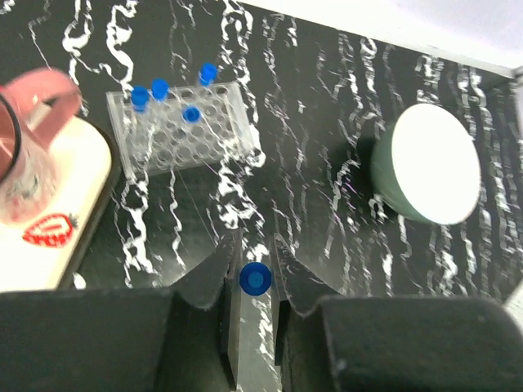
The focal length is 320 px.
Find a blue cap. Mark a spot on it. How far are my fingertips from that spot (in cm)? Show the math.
Where the fingertips would meet: pixel (258, 240), depth ≈ 14.9 cm
Blue cap: pixel (160, 86), depth ≈ 25.3 cm
Forward = object depth − fingertip depth = 25.3 − 14.9 = 10.4 cm
Right of the fingertips ≈ -7.9 cm
Down from the fingertips ≈ -10.9 cm
Straight-line distance = √(forward² + right² + down²) = √(10.4² + (-7.9)² + (-10.9)²) = 17.0 cm
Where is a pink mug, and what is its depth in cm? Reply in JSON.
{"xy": [28, 171], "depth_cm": 20.3}
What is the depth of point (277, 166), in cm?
39.0
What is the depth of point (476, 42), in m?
0.565
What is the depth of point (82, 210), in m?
0.291
